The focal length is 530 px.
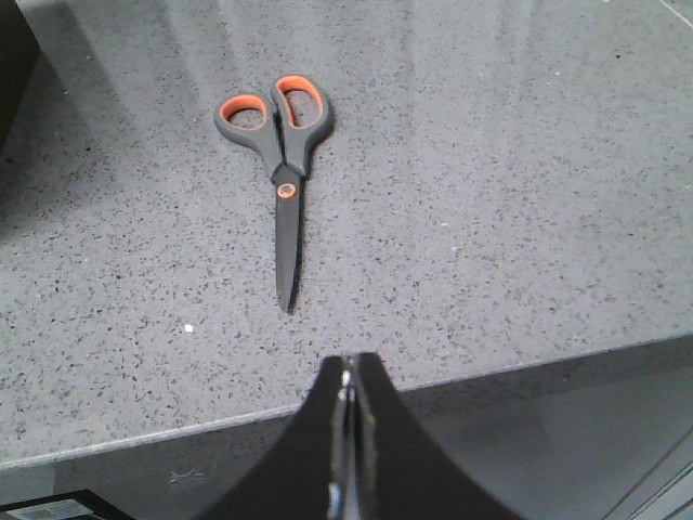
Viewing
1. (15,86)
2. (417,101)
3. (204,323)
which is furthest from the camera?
(15,86)

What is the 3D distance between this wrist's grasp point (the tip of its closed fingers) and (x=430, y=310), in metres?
0.146

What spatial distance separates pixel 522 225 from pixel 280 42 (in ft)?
0.880

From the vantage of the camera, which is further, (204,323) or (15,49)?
(15,49)

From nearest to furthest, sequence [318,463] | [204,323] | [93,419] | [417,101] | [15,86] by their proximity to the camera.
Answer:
[318,463] → [93,419] → [204,323] → [417,101] → [15,86]

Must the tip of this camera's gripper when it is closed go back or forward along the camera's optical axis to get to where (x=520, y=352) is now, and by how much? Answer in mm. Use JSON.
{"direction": "forward", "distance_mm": 122}

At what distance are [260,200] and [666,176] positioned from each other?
0.233m

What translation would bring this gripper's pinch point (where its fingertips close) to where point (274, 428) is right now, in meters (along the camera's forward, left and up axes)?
(0.122, 0.035, -0.049)

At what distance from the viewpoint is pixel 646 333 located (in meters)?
0.240

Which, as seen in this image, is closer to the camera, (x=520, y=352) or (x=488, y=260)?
(x=520, y=352)

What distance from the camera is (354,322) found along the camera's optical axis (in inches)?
10.17

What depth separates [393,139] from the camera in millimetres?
346

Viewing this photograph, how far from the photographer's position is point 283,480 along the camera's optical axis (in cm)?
7.0

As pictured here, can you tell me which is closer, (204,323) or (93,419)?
(93,419)

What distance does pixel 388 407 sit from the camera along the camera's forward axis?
89 millimetres

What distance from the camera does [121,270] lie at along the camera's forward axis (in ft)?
0.966

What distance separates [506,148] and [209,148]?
0.194 metres

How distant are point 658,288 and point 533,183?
0.088 m

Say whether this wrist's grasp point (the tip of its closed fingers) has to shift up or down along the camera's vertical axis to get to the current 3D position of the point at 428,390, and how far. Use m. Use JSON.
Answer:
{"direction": "down", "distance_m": 0.032}

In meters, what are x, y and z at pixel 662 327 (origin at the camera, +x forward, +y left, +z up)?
(0.241, -0.140, -0.036)

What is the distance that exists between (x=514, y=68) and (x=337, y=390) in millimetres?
350

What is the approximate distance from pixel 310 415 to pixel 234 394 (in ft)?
0.538

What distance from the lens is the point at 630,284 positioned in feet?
0.843

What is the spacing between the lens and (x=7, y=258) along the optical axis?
310mm

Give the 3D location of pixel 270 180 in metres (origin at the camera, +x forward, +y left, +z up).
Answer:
(0.323, 0.049, 0.042)

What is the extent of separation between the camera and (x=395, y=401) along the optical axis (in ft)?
0.302

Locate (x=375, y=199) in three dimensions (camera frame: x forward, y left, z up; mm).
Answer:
(312, -14, 29)
